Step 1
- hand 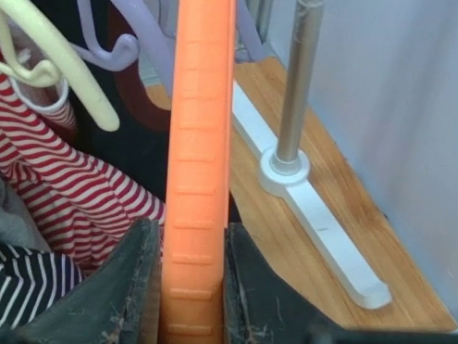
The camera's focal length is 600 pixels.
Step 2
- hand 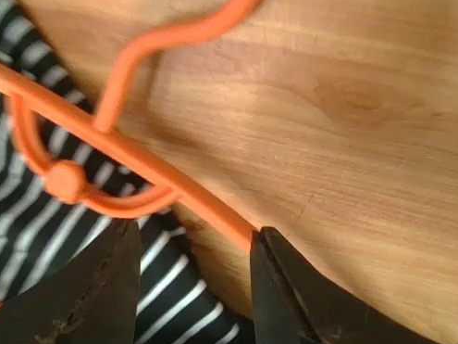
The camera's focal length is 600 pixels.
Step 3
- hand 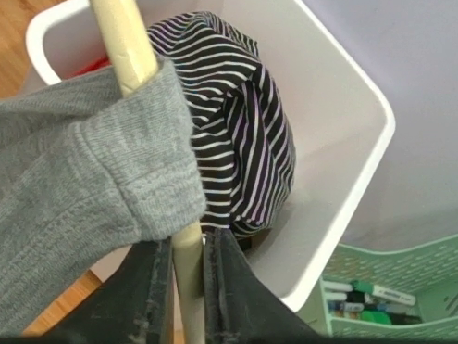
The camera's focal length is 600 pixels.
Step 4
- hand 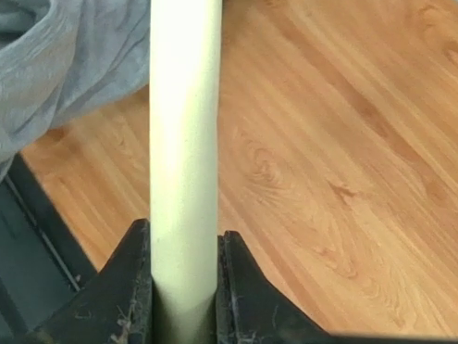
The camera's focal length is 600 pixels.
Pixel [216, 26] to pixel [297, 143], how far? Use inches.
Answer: Estimated: 16.6 in.
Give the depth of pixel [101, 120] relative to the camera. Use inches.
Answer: That's 21.4 in.
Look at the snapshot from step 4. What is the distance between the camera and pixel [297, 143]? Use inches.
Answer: About 20.5 in.
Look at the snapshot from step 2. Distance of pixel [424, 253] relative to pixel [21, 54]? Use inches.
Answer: Roughly 5.6 in.
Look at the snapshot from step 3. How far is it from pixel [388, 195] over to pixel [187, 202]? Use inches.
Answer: Best guess: 25.6 in.
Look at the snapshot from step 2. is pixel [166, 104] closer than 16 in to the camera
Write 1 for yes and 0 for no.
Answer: 1
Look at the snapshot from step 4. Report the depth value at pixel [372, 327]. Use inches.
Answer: Looks like 18.6 in.
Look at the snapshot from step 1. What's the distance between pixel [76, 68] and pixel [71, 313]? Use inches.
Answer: I get 7.1 in.
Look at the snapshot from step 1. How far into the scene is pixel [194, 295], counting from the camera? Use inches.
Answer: 4.1 in, roughly.
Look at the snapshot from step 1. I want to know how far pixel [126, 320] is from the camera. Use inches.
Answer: Around 3.3 in.
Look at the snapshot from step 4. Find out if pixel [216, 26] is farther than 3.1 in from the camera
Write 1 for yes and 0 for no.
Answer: 1
